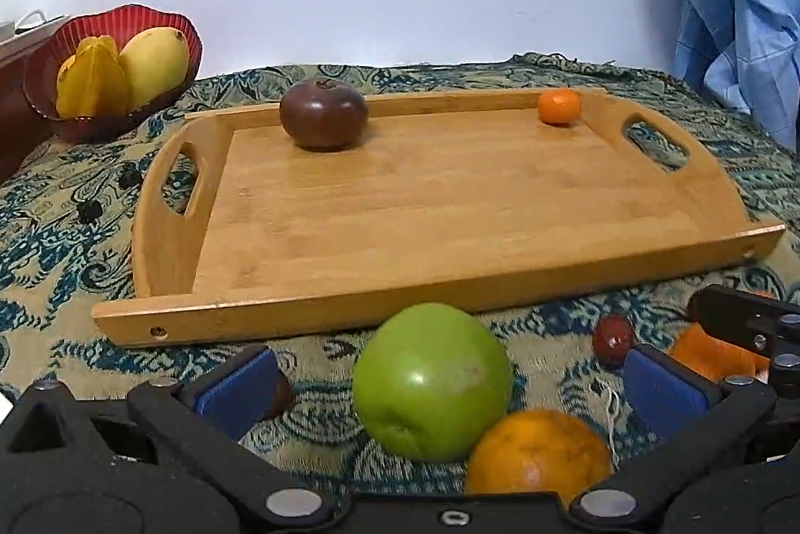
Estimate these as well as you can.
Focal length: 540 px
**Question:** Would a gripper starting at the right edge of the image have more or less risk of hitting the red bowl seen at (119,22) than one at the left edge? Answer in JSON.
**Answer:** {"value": "less"}

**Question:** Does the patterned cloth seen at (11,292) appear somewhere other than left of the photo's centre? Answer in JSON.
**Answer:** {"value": "no"}

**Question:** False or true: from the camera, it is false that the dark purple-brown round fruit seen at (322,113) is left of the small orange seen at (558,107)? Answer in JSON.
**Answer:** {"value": "false"}

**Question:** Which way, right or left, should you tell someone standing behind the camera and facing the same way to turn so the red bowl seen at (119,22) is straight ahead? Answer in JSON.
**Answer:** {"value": "left"}

